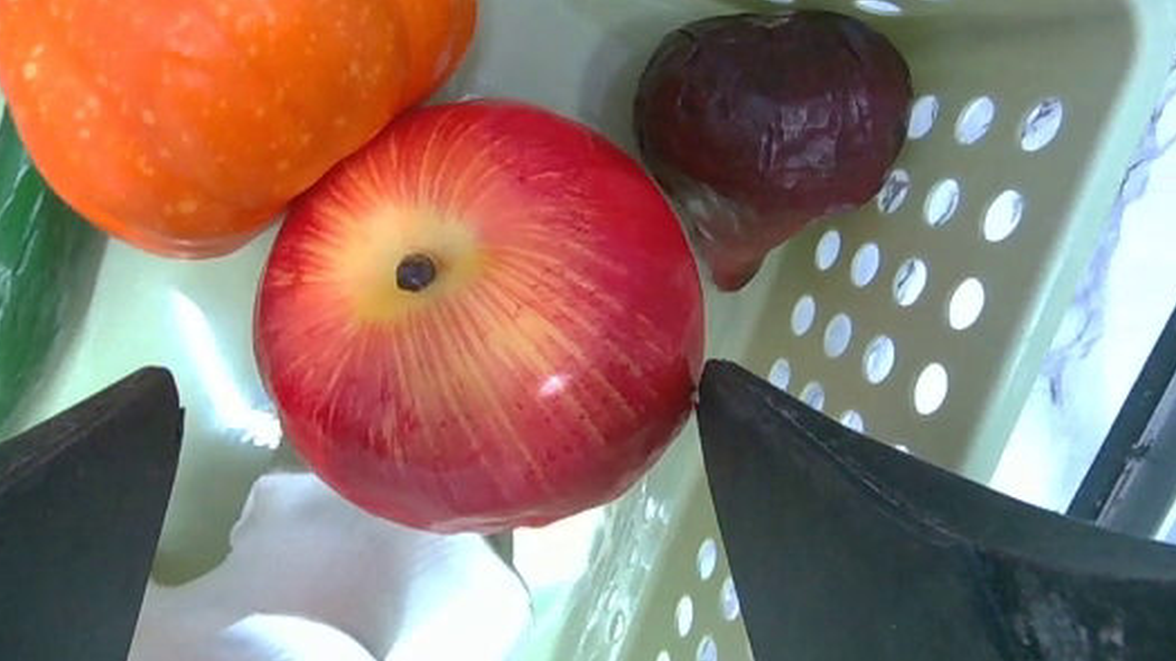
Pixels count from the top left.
A gripper closing on the red apple needs an opening of about seven centimetres.
The z-distance from the camera to the red apple is thirteen centimetres.
